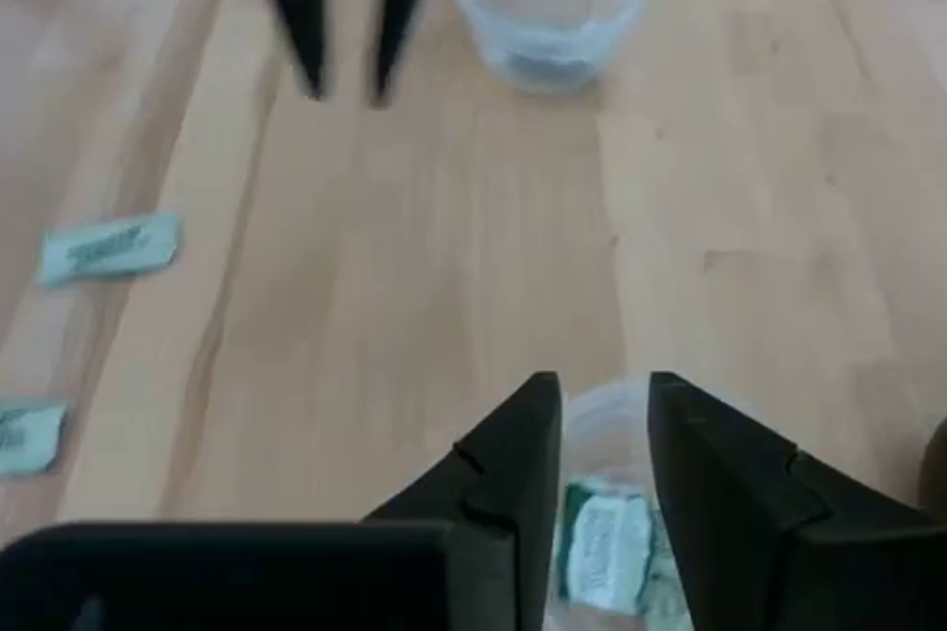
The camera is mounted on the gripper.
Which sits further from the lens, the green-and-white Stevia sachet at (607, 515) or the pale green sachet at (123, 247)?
pale green sachet
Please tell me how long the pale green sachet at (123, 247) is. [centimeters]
6.3
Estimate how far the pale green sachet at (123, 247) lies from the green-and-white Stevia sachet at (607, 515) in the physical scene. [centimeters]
26.1
